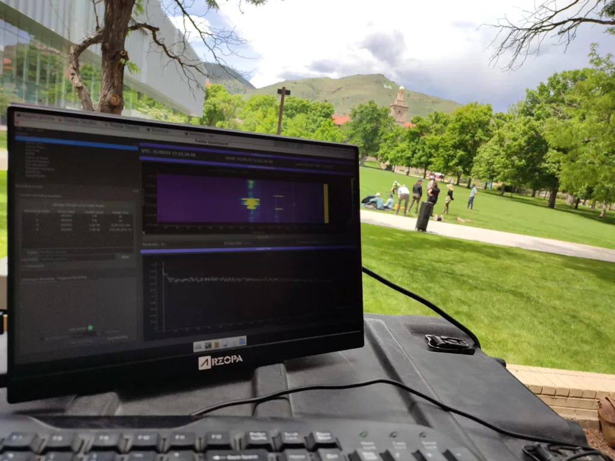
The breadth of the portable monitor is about 340 mm.
